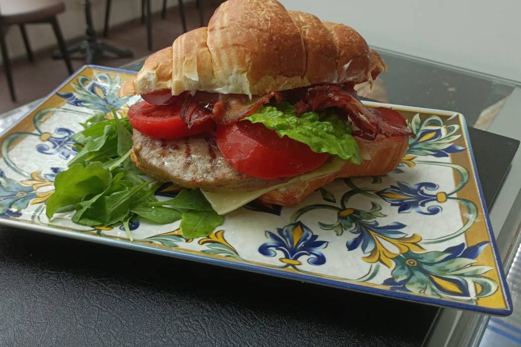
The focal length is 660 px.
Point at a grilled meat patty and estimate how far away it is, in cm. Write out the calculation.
Pixel: (192, 164)
Edges: (134, 148), (287, 181)
Size in pixels = sqrt((287 - 134)**2 + (181 - 148)**2) = 157 px
Physical size ~ 9.2 cm
Depth = focal length * physical size / size in pixels = 660 * 9.2 / 157 = 38.7 cm
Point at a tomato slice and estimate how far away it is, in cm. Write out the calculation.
Pixel: (265, 151)
Edges: (216, 138), (319, 165)
Size in pixels = sqrt((319 - 216)**2 + (165 - 138)**2) = 106 px
Physical size ~ 6.1 cm
Depth = focal length * physical size / size in pixels = 660 * 6.1 / 106 = 38.0 cm
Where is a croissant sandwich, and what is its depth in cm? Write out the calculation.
Pixel: (262, 107)
Edges: (129, 110), (395, 112)
Size in pixels = sqrt((395 - 129)**2 + (112 - 110)**2) = 266 px
Physical size ~ 15.6 cm
Depth = focal length * physical size / size in pixels = 660 * 15.6 / 266 = 38.7 cm
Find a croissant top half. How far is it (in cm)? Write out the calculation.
Pixel: (259, 53)
Edges: (145, 62), (373, 51)
Size in pixels = sqrt((373 - 145)**2 + (62 - 51)**2) = 228 px
Physical size ~ 13.4 cm
Depth = focal length * physical size / size in pixels = 660 * 13.4 / 228 = 38.8 cm
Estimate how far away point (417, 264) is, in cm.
33.7
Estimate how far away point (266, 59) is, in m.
0.375
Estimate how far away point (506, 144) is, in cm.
44.0
